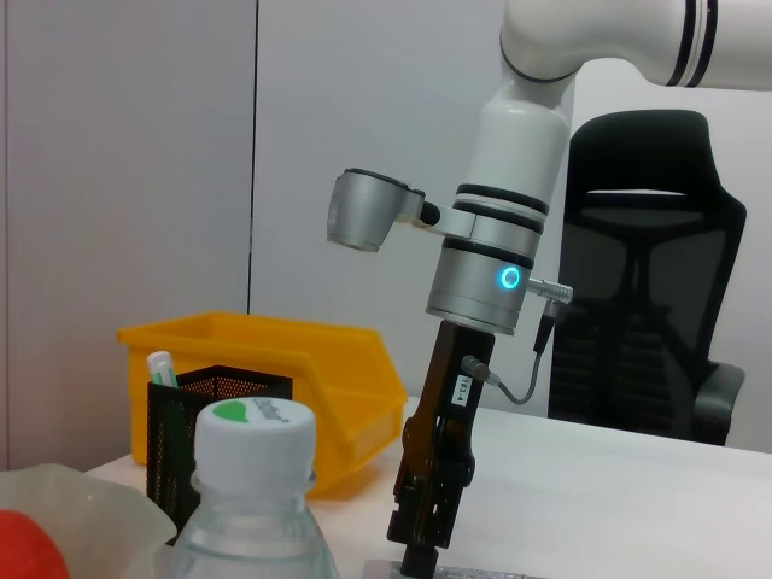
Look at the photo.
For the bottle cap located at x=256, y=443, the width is 3 centimetres.
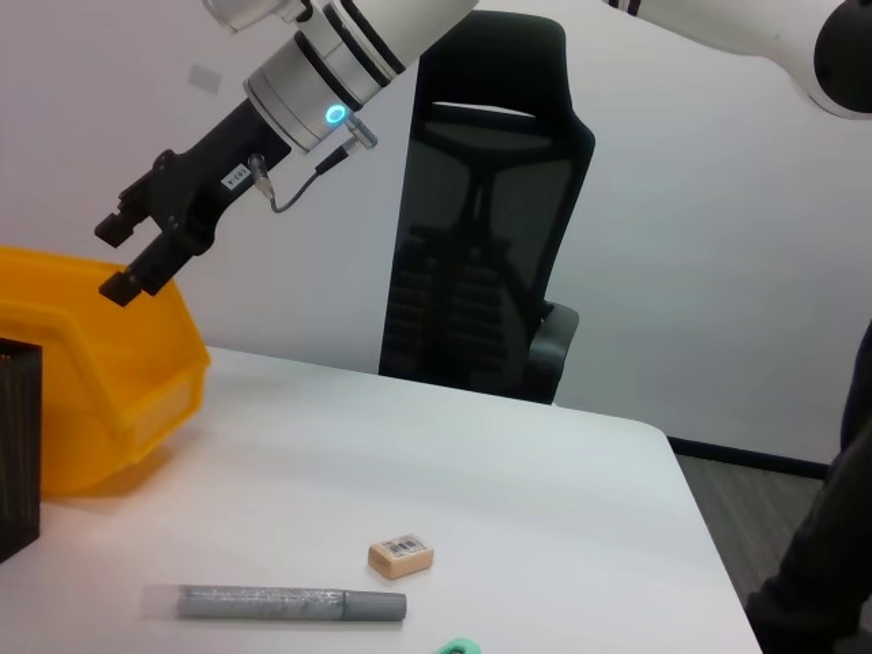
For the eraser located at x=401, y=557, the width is 2 centimetres.
